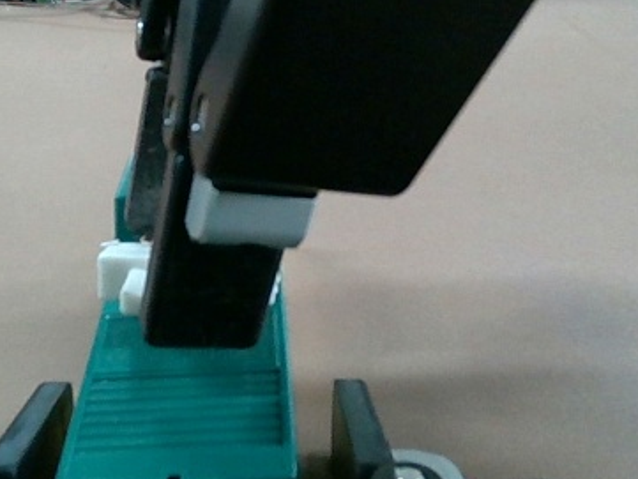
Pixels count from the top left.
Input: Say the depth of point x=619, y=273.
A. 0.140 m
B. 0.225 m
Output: B
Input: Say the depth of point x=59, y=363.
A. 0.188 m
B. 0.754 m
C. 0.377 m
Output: A
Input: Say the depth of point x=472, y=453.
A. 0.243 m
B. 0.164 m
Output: B
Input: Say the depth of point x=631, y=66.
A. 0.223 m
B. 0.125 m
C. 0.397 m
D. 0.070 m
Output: C
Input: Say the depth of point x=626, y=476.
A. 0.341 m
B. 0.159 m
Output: B
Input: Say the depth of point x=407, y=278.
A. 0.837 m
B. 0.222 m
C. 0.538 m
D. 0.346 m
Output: B
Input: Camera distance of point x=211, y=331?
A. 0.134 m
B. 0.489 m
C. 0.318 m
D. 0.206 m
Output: A
